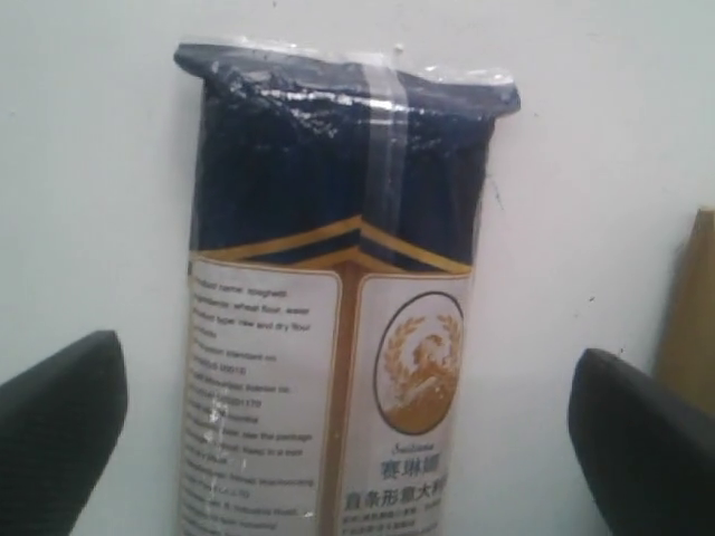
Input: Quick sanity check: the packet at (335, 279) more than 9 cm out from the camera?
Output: Yep.
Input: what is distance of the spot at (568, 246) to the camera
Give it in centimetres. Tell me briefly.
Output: That's 19.4 cm.
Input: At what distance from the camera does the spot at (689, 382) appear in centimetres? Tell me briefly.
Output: About 19.1 cm from the camera.
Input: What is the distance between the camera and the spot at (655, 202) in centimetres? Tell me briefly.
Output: Its depth is about 19.8 cm.
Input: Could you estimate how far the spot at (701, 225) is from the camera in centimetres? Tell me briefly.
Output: Maybe 20.0 cm.
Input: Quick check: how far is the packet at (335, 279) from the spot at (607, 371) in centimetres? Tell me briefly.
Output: Approximately 6.7 cm.
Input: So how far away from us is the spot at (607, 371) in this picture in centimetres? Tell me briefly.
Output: Looks like 10.9 cm.
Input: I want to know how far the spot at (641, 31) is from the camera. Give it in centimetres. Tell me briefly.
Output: 18.9 cm.
